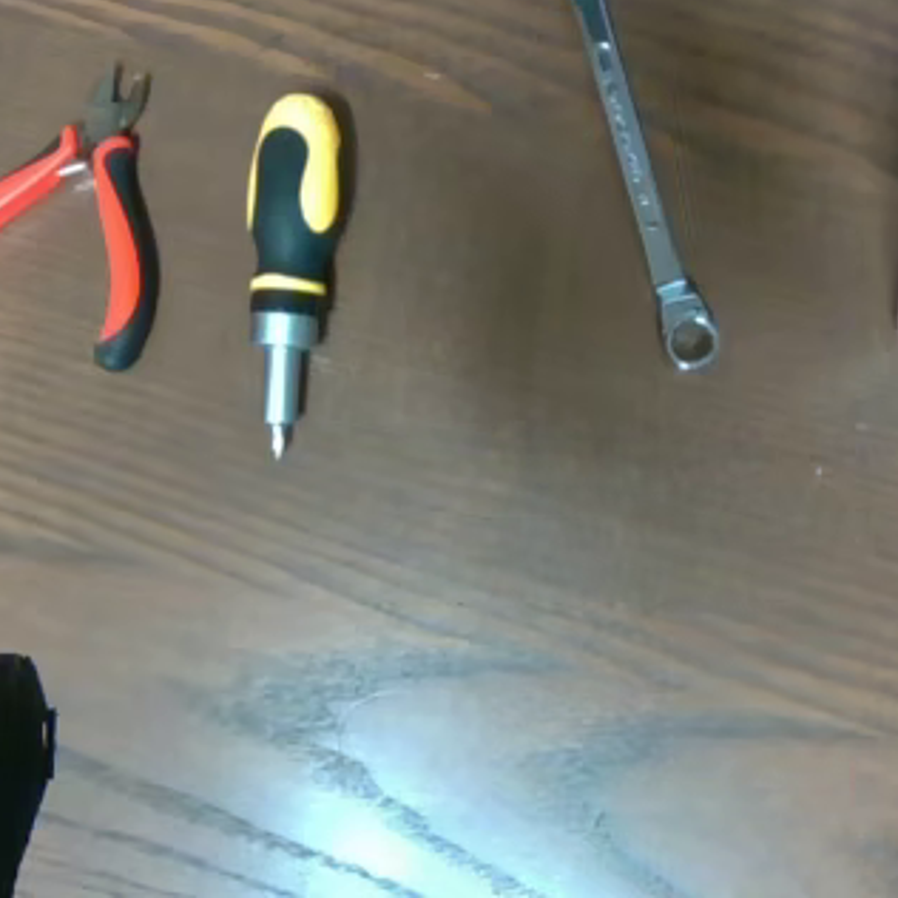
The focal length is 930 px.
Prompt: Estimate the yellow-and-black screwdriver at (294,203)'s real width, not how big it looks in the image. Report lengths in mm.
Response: About 25 mm.

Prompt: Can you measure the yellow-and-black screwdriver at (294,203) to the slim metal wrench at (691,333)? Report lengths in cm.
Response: Roughly 14.0 cm.

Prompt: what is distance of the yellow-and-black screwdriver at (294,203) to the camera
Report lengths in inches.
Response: I'd estimate 11.8 in.

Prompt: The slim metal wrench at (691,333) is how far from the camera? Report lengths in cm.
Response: I'd say 31.6 cm.

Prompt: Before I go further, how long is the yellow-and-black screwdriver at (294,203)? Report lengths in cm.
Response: 10.8 cm end to end.

